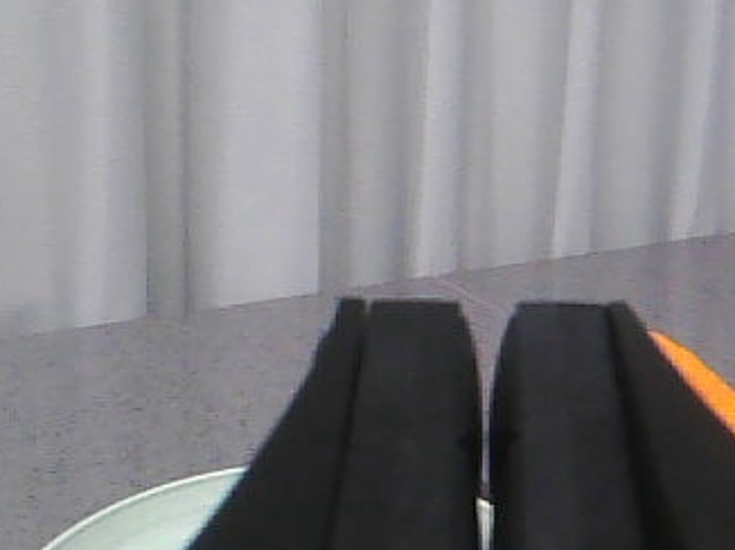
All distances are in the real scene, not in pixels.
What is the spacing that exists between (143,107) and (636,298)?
0.385m

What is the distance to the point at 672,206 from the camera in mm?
986

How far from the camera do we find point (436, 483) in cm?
8.7

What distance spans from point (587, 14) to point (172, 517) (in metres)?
0.561

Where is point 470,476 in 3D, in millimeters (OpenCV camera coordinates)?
(8, 16, 89)

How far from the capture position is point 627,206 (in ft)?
3.138

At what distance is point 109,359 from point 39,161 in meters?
0.135

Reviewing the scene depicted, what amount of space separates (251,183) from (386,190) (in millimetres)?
112

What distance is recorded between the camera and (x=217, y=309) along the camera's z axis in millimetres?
808

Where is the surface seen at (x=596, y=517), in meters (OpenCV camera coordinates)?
(0.018, 0.018, 0.086)

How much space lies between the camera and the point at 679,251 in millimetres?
958

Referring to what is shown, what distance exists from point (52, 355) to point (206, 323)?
102mm

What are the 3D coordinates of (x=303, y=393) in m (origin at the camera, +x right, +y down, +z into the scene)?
(-0.005, 0.010, 0.099)

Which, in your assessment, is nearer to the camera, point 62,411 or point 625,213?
point 62,411

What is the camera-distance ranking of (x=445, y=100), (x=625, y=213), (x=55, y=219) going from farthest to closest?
(x=625, y=213), (x=445, y=100), (x=55, y=219)

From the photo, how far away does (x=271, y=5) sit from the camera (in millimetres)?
767

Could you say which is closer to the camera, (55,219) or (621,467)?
(621,467)

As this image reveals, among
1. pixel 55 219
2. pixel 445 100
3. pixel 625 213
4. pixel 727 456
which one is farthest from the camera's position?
pixel 625 213

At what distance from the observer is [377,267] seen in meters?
0.862

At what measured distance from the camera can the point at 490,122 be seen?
879mm

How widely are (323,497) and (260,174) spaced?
28.53 inches

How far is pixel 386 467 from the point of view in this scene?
3.51 inches

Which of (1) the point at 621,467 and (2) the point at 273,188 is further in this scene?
(2) the point at 273,188
